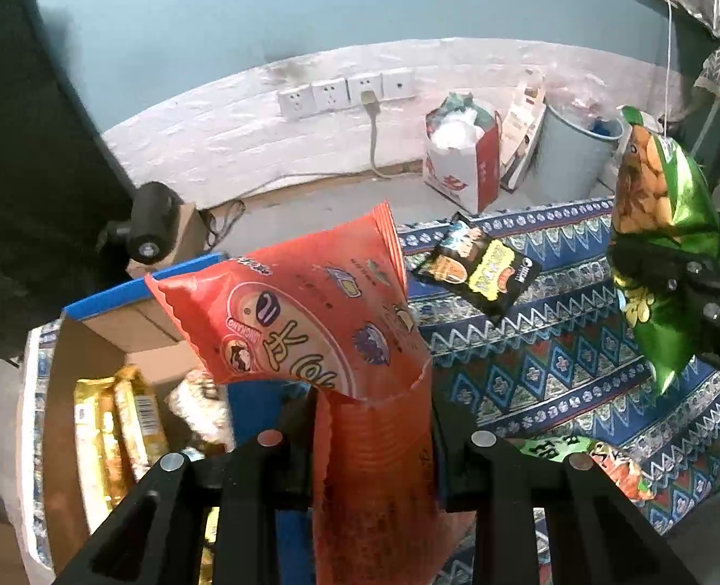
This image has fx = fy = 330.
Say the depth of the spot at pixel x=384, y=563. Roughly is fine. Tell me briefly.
Somewhere near 7 cm.
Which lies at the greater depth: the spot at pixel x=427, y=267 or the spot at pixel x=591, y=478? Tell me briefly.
Looks like the spot at pixel x=427, y=267.
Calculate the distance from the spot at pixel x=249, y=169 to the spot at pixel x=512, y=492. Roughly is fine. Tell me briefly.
That's roughly 95 cm.
